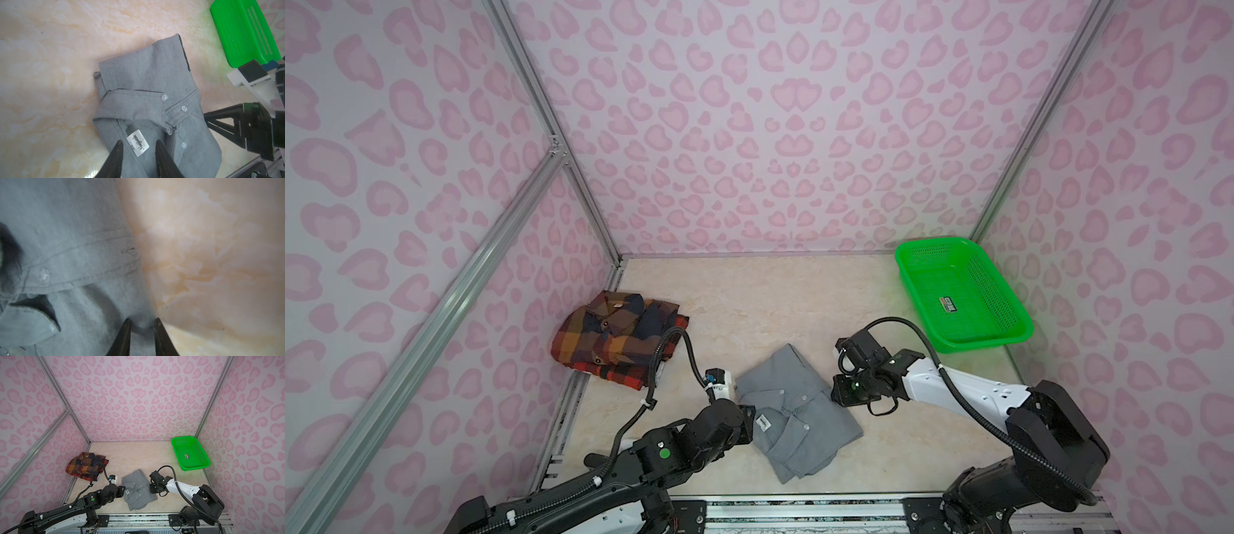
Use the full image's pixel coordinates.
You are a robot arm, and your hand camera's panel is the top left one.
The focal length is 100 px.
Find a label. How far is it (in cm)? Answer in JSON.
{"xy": [138, 142], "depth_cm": 16.1}
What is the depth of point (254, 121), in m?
0.171
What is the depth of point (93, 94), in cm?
17.7
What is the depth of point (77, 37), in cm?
18.8
